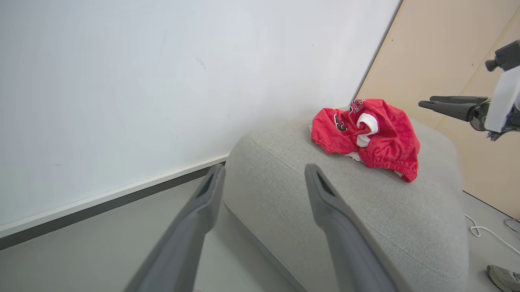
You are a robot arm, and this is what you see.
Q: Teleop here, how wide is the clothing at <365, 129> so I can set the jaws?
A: 143 mm or so.
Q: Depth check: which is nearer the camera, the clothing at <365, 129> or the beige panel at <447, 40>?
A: The clothing is nearer.
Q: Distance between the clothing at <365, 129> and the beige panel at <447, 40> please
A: It's about 1279 mm.
